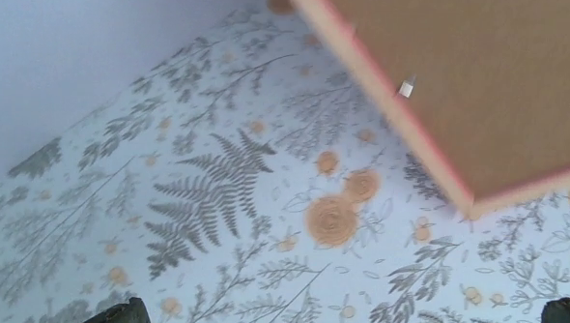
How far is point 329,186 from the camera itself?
37.7cm

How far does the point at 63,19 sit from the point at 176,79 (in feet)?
0.373

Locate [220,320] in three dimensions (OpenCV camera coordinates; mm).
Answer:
(-51, 130, 345)

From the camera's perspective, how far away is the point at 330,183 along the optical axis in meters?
0.378

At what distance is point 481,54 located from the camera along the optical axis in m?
0.248

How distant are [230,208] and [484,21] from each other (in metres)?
0.257

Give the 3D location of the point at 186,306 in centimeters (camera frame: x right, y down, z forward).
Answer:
(-8.1, 12.0, 35.6)

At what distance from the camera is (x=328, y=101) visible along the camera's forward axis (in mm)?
416

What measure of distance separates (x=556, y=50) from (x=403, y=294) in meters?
0.207

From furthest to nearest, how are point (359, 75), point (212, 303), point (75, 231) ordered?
point (75, 231), point (212, 303), point (359, 75)

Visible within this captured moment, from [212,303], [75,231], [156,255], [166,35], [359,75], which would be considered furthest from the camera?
[166,35]

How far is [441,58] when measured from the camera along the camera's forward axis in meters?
0.259

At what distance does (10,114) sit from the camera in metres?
0.415

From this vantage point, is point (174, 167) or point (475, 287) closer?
point (475, 287)

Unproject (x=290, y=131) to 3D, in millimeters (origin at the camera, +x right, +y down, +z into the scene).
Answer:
(6, -29, 410)

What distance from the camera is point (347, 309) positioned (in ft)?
1.078

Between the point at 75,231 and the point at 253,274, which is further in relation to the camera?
the point at 75,231

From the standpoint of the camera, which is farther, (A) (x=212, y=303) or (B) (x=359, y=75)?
(A) (x=212, y=303)

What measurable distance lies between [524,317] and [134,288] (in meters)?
0.320

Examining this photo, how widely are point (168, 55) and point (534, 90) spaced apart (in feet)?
1.220

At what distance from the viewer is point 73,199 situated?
423 millimetres

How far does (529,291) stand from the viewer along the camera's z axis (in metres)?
0.306

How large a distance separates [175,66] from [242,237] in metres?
0.212
